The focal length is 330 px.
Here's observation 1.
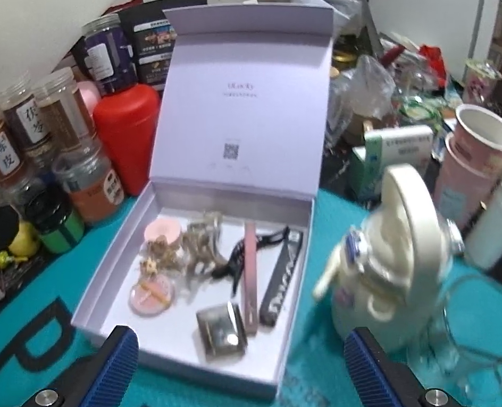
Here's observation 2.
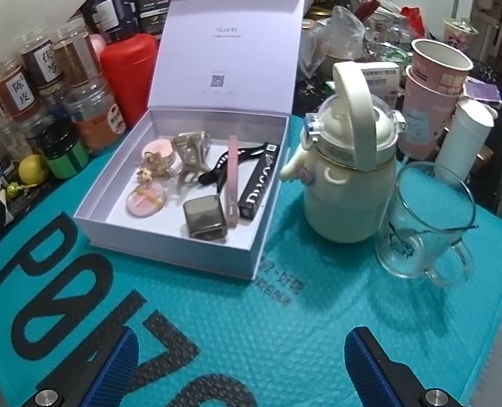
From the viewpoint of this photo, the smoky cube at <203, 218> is 14 inches away.
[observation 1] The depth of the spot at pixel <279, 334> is 13 inches.
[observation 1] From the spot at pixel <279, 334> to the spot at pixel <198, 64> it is 14 inches.
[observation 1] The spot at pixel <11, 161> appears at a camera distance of 15 inches.
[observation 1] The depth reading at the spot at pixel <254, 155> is 16 inches.
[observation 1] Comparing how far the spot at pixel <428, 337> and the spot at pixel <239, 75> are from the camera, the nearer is the spot at pixel <428, 337>.
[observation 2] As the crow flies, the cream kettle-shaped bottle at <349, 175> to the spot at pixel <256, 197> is 5 inches.
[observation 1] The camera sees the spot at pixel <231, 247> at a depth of 16 inches.
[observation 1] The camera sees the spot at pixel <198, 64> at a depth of 17 inches.
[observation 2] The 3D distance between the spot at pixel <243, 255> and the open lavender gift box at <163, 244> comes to 4 inches.
